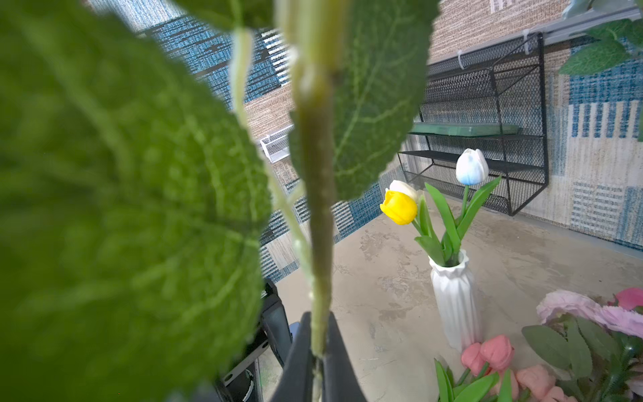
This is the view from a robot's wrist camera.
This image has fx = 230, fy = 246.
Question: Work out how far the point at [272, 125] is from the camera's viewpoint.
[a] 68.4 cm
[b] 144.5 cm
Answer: [a] 68.4 cm

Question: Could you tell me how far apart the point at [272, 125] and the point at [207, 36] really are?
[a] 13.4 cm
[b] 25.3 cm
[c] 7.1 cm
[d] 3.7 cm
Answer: [b] 25.3 cm

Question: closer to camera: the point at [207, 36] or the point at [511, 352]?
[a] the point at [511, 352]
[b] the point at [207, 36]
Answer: [a] the point at [511, 352]

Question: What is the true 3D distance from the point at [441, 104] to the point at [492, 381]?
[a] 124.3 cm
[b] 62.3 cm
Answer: [b] 62.3 cm

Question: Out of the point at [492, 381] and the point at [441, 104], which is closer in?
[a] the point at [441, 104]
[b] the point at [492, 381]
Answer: [b] the point at [492, 381]

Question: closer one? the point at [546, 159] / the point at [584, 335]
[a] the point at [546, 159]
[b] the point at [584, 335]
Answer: [b] the point at [584, 335]

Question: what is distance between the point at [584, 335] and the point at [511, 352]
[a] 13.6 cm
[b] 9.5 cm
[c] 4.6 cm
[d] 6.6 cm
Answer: [b] 9.5 cm

